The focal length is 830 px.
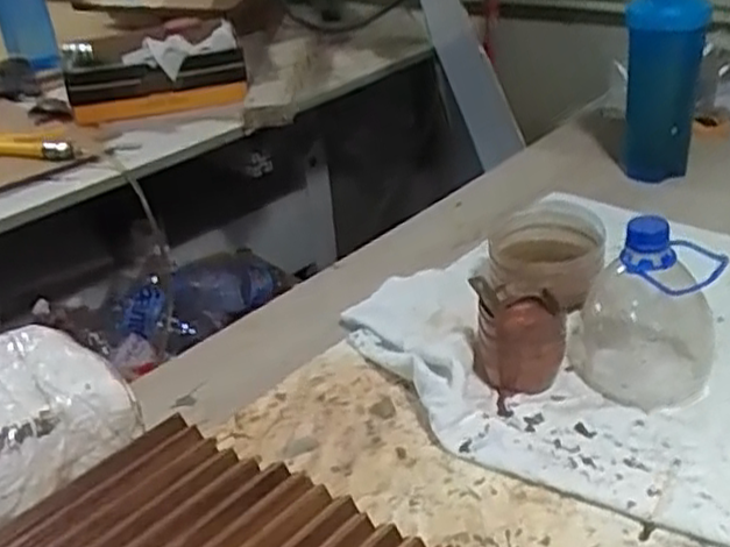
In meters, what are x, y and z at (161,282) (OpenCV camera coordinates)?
(-0.480, 0.021, 1.956)

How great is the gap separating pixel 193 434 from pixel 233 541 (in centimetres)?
11.5

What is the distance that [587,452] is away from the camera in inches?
23.85

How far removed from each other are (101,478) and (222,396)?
187 mm

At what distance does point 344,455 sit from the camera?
0.636 m

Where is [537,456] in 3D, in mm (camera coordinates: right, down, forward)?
(124, 133, 605)

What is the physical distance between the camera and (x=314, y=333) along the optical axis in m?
0.782

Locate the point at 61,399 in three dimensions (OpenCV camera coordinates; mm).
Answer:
(-210, 87, 571)

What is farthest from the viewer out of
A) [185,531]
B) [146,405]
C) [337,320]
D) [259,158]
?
[259,158]

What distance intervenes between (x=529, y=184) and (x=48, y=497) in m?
0.690

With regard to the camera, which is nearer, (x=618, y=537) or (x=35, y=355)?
(x=618, y=537)

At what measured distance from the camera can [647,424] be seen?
62.9 cm

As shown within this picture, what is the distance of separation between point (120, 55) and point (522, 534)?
1.405 meters

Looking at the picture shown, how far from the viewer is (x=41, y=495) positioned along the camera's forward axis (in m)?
0.560

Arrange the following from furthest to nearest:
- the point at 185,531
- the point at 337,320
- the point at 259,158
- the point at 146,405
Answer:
the point at 259,158 → the point at 337,320 → the point at 146,405 → the point at 185,531

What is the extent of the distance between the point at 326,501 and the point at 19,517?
0.661 ft

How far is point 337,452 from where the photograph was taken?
643mm

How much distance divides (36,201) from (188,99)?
0.402m

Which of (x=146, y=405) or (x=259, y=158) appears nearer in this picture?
(x=146, y=405)

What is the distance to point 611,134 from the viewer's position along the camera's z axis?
124.4cm

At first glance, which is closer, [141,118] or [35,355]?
[35,355]

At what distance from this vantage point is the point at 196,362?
75.6 centimetres

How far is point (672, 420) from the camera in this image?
0.634 metres
